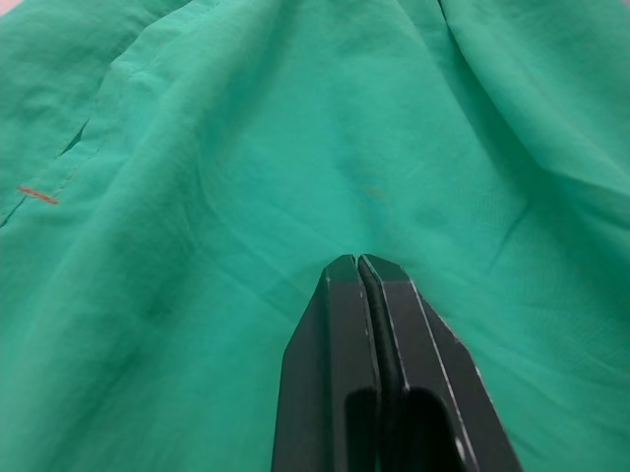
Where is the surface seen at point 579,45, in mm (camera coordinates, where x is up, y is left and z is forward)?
(57, -80, 116)

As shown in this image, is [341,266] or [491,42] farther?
[491,42]

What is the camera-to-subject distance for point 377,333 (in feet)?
0.219

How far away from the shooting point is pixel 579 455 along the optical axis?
78 millimetres

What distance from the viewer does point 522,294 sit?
92 millimetres

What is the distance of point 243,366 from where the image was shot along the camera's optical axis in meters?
0.086

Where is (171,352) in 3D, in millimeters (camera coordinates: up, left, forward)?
(-26, 31, 84)

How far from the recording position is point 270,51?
116 millimetres

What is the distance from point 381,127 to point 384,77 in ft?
0.060

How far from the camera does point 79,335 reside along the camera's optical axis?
72 millimetres

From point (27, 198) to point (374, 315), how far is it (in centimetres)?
8.7

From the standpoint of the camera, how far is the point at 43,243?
0.286 feet

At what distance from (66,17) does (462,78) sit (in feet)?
0.390

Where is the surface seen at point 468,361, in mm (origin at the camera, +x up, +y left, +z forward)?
(-20, -25, 62)

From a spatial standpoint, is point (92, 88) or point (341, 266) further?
point (92, 88)

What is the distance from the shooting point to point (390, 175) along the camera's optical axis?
0.105 metres

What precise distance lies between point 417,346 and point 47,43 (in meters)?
0.126

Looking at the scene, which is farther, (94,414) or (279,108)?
(279,108)

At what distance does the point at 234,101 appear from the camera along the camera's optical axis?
0.107m

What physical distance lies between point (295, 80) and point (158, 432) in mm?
99

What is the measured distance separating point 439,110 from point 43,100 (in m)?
0.111
